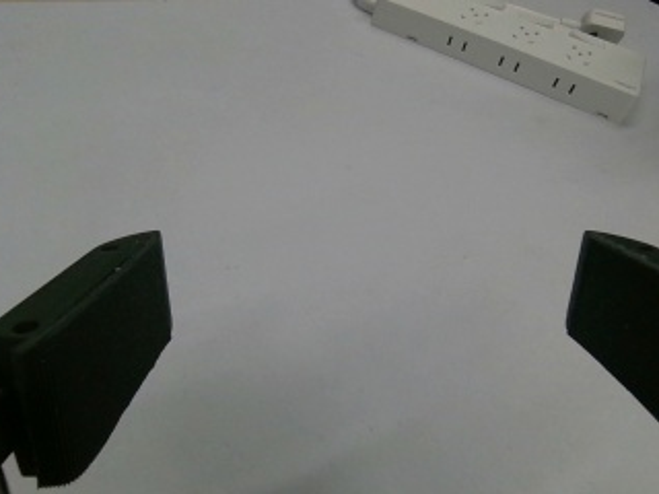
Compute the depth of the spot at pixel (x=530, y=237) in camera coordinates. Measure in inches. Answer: 9.1 in
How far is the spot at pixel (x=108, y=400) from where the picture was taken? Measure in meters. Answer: 0.074 m
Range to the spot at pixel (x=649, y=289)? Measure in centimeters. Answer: 7.9 cm
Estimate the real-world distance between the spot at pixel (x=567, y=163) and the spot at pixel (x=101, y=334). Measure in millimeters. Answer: 289 mm
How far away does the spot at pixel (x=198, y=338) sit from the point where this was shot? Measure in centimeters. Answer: 16.6 cm
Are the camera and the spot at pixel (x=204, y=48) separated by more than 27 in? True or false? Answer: false
